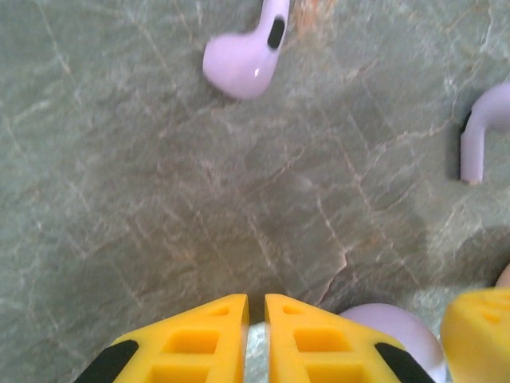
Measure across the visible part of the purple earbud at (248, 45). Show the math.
True size ≈ 1.5 cm
Opposite edges: (218, 36), (278, 54)
Apparent size = sqrt((278 - 218)^2 + (54 - 36)^2) = 63 px
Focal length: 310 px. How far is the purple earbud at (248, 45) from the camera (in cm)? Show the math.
Depth = focal length * true size / apparent size = 310 * 1.5 / 63 = 7.4 cm
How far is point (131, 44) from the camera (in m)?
0.072
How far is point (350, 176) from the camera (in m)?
0.096
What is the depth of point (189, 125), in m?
0.079
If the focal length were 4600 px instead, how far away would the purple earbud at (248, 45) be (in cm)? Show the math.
Depth = focal length * true size / apparent size = 4600 * 1.5 / 63 = 109.5 cm
